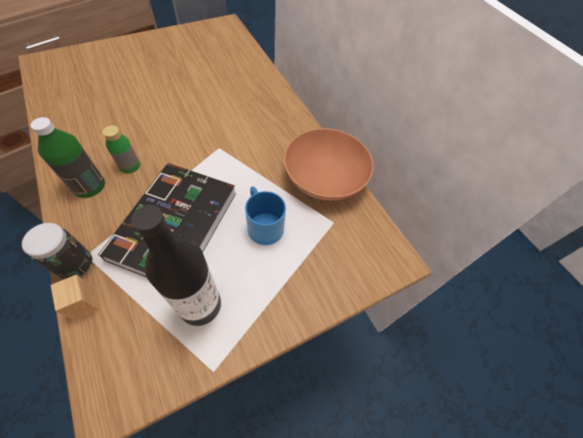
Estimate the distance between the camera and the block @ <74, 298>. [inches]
The camera is 20.5 in from the block @ <74, 298>.
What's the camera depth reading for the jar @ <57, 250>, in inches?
20.5 in.
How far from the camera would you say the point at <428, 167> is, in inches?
It's roughly 30.4 in from the lens.
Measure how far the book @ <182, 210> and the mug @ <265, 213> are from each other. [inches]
Roughly 6.6 in.
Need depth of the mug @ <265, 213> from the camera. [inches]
It's roughly 27.2 in from the lens.
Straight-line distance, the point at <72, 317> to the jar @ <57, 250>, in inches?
Around 4.8 in.
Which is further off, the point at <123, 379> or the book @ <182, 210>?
The book @ <182, 210>, by depth.
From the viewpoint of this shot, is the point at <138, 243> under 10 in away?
No.
